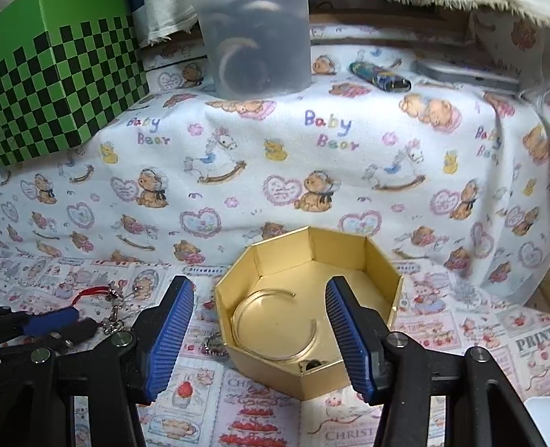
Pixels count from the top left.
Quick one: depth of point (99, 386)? 0.054 metres
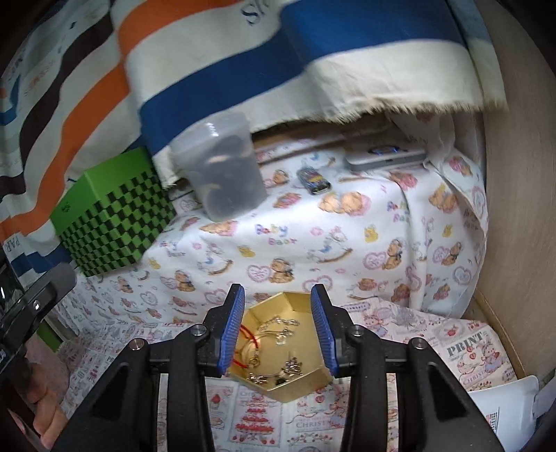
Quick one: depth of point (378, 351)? 0.060 metres
